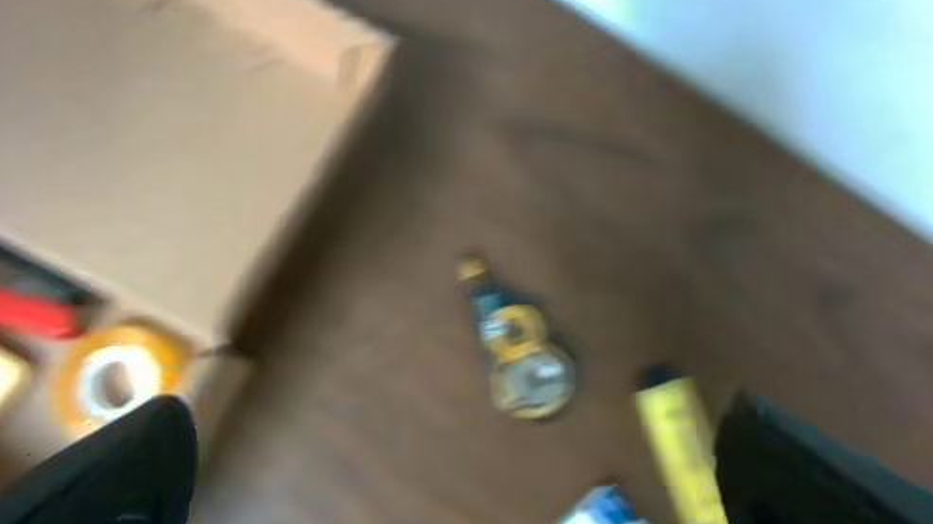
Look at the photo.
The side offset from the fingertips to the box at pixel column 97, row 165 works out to 143mm left.
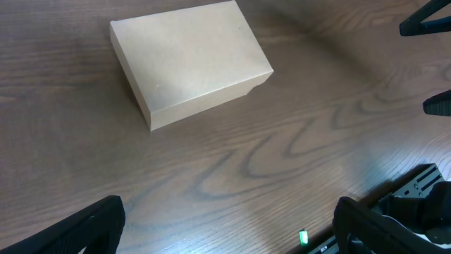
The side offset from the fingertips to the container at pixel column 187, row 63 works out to 53mm left.
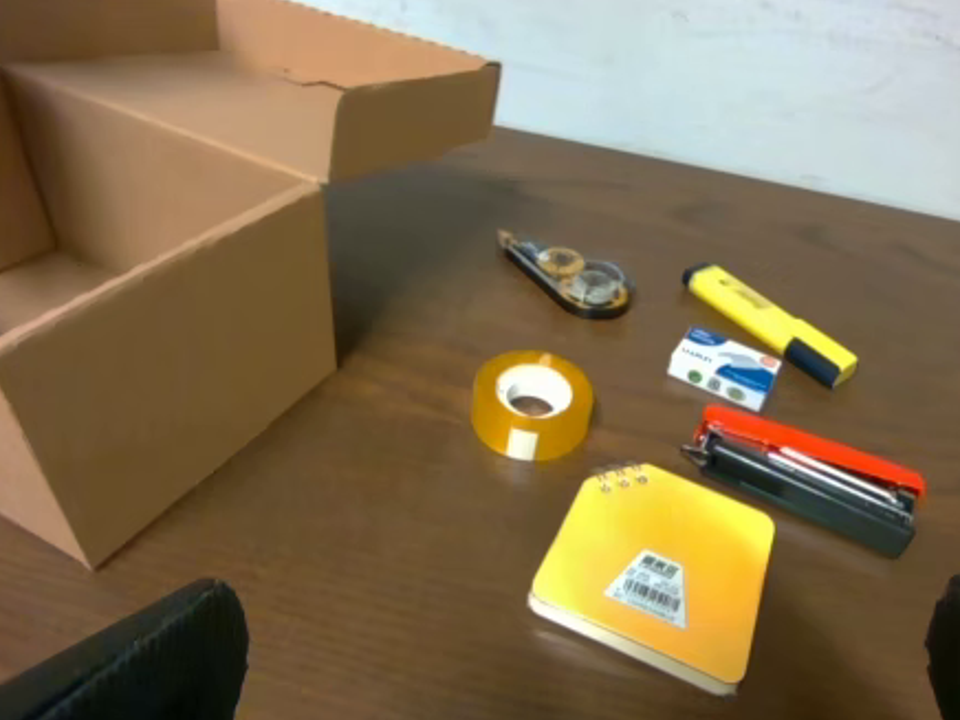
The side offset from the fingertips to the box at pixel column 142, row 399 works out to 149mm left.
